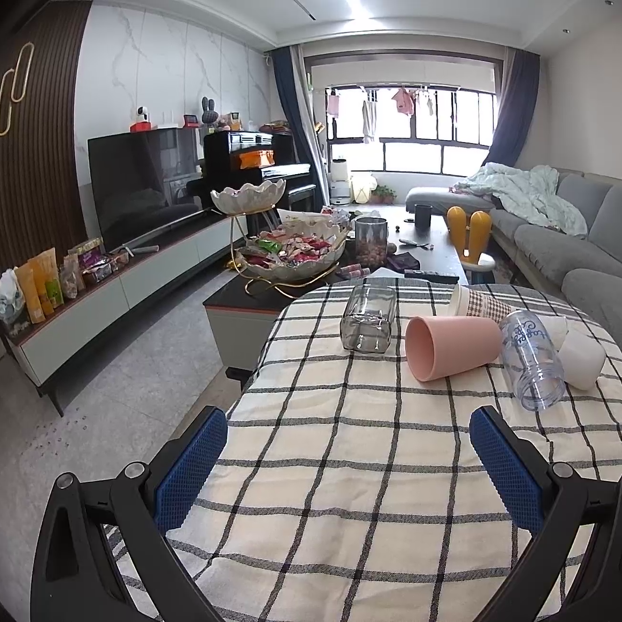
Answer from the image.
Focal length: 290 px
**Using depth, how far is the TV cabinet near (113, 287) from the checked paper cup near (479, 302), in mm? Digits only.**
1507

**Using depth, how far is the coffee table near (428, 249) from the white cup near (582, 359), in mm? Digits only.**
831

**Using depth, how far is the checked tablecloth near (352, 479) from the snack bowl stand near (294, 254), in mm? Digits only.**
600

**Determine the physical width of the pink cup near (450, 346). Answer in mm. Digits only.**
66

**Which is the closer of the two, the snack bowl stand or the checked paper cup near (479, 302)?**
checked paper cup

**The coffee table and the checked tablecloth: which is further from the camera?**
coffee table

